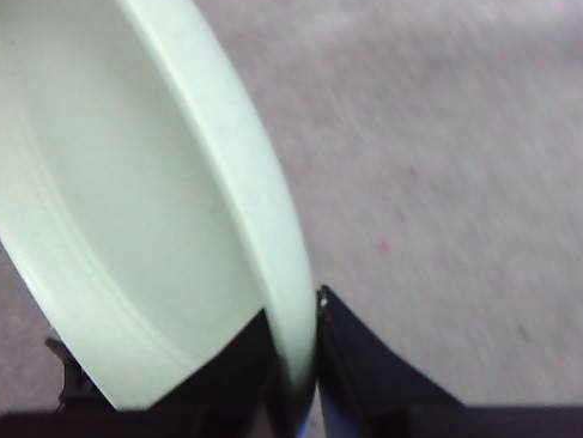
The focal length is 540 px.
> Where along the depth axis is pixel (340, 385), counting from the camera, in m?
~0.089 metres
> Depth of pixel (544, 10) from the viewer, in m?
~0.642 metres
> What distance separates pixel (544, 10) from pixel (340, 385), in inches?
~27.0 inches
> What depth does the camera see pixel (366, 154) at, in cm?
~56.6 centimetres
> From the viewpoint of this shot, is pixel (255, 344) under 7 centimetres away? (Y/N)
N
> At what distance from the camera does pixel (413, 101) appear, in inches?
~23.7 inches
